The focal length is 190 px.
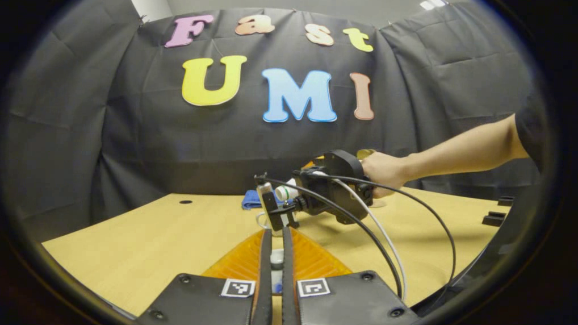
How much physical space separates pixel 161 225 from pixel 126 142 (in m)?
0.662

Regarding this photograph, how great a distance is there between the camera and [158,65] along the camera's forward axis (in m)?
0.715

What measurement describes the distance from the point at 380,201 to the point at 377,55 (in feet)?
3.733

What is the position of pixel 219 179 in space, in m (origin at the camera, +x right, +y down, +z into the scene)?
(-0.332, 0.095, 0.823)

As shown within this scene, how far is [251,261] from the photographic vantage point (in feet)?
0.266

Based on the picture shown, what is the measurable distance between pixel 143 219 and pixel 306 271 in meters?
0.600

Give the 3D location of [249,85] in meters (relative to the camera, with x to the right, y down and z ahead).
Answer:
(-0.195, -0.442, 0.827)

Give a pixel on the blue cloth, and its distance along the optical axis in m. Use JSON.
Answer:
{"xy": [251, 200], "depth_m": 0.662}

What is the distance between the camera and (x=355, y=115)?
0.941m

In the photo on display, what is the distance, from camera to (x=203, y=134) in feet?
2.579

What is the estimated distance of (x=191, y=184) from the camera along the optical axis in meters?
0.810

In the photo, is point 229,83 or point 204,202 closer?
point 204,202

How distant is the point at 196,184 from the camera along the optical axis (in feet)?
2.669

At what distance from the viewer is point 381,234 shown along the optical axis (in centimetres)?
37.0

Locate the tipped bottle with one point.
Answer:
[285,192]

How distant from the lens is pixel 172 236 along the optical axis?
35.3 cm

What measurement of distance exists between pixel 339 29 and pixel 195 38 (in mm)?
1017

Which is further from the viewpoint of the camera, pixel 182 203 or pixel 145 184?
pixel 145 184

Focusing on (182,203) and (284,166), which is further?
(284,166)
